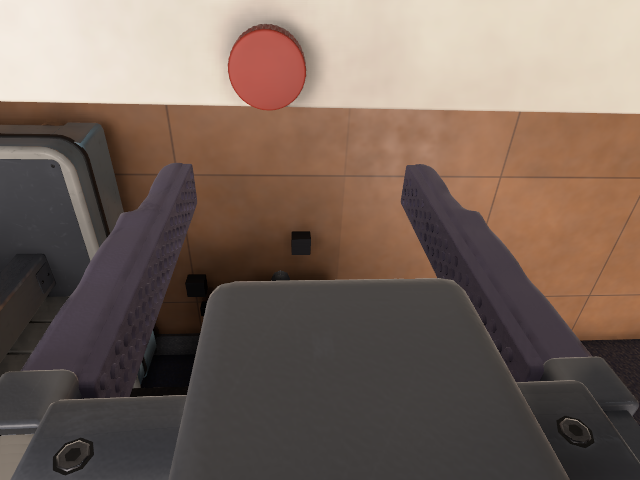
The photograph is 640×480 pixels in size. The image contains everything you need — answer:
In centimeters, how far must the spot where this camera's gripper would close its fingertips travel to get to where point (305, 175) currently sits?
88.0

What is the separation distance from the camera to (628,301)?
4.446 ft

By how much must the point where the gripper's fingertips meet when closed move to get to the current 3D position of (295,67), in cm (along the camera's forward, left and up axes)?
(1.7, 0.3, 5.2)

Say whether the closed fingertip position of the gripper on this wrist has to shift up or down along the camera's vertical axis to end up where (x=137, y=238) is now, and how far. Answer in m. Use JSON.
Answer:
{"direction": "down", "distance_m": 0.022}

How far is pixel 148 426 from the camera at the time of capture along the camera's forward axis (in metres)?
0.058

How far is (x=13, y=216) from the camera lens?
0.801 meters

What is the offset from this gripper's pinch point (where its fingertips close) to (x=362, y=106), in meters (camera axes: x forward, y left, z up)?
(0.044, -0.028, 0.044)

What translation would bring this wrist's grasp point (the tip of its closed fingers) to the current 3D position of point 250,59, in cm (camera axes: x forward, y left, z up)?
(1.4, 2.2, 5.5)

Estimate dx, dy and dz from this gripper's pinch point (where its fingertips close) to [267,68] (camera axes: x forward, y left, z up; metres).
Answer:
(0.016, 0.015, 0.052)

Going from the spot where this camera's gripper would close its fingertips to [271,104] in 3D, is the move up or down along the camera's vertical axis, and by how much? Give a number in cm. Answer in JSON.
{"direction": "up", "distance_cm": 3.9}

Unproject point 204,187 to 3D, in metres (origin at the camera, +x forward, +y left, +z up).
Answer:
(1.036, 0.281, 0.128)

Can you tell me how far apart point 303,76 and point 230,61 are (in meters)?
0.032

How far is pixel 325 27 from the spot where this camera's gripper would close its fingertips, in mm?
77

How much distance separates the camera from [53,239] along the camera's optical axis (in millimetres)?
834

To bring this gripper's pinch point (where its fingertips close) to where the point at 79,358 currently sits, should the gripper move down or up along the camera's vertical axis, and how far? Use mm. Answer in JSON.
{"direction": "down", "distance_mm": 44}

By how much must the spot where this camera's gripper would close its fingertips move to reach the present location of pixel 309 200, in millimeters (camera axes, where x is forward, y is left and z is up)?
(908, 19, 78)

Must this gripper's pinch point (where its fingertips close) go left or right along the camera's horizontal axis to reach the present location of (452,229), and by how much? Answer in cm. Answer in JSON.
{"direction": "right", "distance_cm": 4.6}

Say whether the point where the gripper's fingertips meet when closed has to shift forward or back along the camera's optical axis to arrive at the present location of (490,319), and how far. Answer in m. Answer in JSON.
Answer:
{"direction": "back", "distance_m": 0.068}

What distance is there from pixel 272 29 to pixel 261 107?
0.106ft

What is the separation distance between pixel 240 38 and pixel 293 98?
3.2 centimetres
